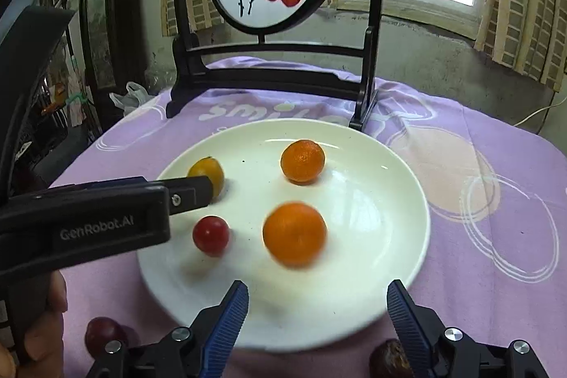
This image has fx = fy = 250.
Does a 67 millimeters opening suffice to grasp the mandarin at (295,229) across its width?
yes
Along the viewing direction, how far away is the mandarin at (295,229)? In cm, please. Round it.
17 centimeters
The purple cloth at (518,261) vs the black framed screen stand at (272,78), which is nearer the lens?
the purple cloth
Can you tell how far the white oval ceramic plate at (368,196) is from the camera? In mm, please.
242 millimeters
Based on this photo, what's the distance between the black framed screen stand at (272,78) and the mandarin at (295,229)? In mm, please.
308 millimeters
